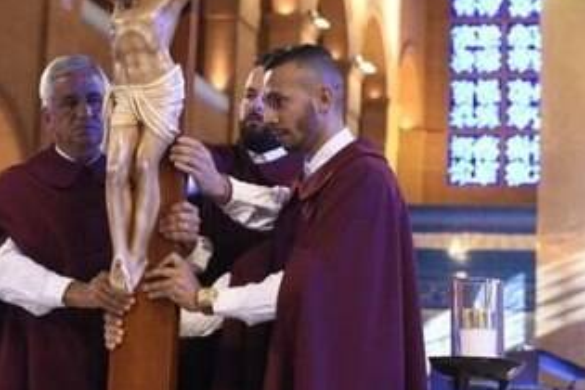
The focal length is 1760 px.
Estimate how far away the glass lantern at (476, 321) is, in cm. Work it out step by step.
Opposite edges: (477, 277), (477, 356)
True size ≈ 21.1 cm
Size in the image = 356 - 277 = 79 px
Depth = focal length · true size / size in the image = 1760 · 21.1 / 79 = 470.1 cm
